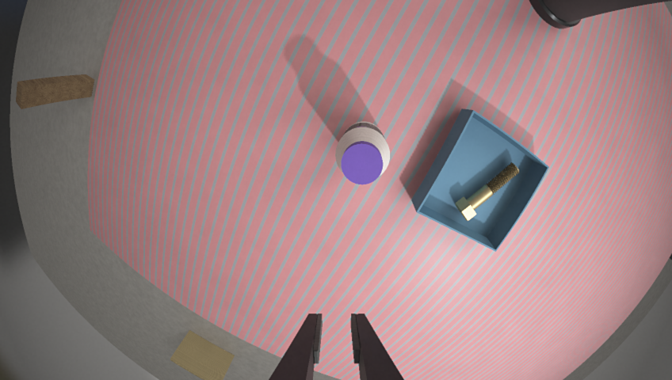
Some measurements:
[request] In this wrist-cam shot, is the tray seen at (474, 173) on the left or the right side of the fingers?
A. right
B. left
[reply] A
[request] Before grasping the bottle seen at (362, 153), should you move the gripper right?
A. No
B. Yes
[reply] B
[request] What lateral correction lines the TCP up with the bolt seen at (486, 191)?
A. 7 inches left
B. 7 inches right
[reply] B
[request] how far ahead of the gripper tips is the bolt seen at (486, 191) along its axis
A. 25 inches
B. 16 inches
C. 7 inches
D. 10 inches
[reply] C
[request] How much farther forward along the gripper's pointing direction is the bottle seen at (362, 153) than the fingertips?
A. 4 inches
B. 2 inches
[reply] A
